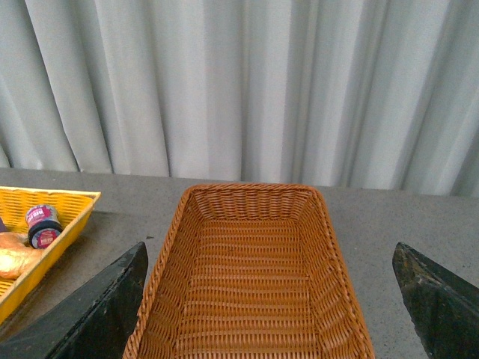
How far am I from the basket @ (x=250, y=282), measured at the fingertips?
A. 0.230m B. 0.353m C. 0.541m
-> B
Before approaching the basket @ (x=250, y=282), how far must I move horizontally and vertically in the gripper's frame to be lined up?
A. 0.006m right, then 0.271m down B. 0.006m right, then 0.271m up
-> A
